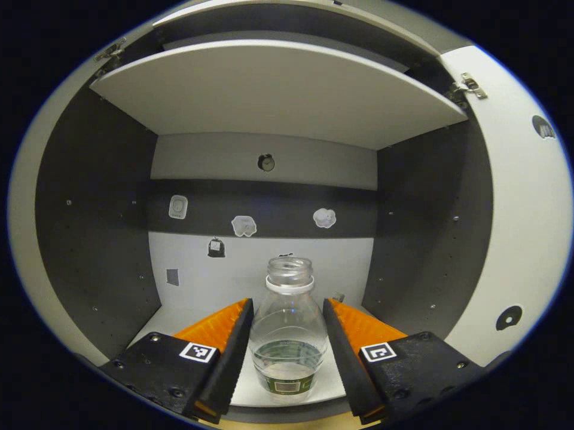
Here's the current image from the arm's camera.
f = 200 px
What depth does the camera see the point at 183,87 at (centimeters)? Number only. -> 15.8
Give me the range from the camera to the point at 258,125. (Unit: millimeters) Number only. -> 299
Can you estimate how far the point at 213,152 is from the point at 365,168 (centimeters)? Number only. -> 30.6
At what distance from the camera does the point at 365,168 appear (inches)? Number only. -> 14.5
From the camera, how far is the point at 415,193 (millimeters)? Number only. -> 266
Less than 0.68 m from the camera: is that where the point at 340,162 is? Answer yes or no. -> Yes
